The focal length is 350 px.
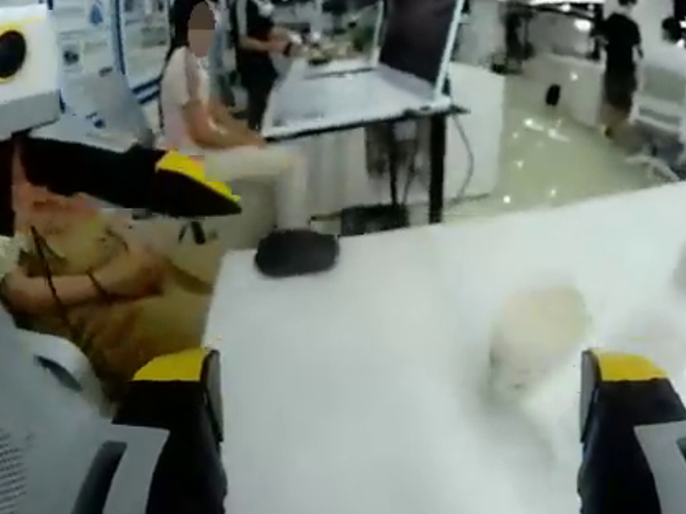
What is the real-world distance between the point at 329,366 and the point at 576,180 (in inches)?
102.03

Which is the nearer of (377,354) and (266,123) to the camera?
(377,354)

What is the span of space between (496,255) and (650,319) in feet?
0.656

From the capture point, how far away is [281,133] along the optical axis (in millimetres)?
427

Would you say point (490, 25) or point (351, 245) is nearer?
point (351, 245)

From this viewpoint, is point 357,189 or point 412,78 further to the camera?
point 357,189

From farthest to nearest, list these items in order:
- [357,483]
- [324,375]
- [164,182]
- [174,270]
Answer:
[174,270], [324,375], [357,483], [164,182]

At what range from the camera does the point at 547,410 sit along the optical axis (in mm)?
221

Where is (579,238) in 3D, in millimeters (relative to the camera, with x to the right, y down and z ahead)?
(308, -14, 387)

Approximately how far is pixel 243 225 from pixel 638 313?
1.390 metres

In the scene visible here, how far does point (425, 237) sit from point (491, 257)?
0.088m

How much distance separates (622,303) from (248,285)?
410mm

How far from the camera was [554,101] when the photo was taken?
147.06 inches

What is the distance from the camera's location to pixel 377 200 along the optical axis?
195.6 cm

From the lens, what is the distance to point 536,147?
2.704 metres

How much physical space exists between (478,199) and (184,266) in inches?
71.94

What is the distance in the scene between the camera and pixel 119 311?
0.586 m

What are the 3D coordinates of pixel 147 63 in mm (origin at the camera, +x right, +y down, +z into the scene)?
(-1630, -1422, 2172)

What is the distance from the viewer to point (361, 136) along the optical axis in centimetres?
171.8

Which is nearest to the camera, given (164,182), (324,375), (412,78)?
(164,182)

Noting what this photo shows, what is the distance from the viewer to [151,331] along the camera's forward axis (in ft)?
1.987

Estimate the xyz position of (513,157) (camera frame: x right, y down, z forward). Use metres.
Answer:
(1.400, -0.799, 2.571)

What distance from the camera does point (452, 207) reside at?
2.021 meters
